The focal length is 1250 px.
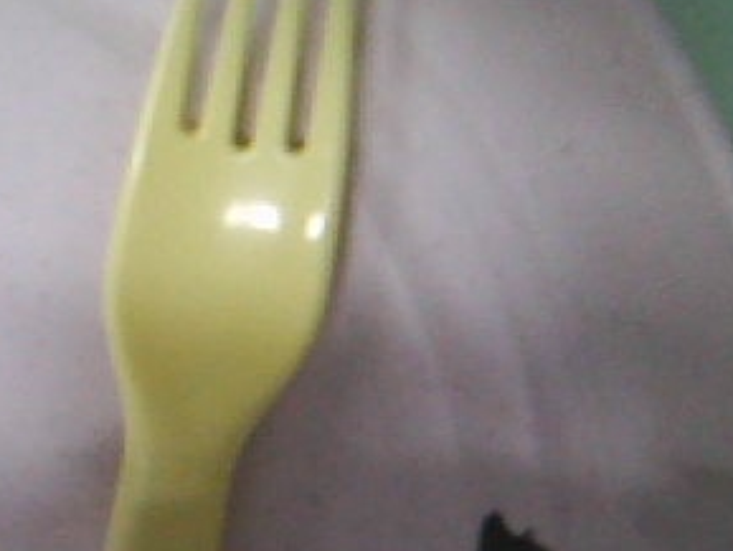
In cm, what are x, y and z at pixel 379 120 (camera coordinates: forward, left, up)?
(14.5, -0.1, 1.8)

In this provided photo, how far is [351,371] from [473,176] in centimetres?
2.6

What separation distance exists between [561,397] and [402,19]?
1.82 inches

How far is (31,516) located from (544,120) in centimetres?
7.6

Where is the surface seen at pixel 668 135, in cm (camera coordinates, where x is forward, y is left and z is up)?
(14.2, -3.2, 1.5)

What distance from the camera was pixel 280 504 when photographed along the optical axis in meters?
0.146

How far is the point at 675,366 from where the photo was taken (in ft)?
0.461

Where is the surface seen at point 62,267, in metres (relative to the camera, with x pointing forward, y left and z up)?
(0.148, 0.037, 0.001)

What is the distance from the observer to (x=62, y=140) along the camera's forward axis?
14.8 centimetres

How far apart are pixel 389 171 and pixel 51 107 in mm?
41

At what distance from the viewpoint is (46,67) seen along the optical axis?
0.484ft

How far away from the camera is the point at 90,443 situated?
14.9cm

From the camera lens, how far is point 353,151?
0.146 meters

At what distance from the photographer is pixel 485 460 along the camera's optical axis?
5.75 inches

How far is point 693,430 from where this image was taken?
14.0 cm

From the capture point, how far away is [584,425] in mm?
142

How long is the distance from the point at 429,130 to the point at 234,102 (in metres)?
0.022
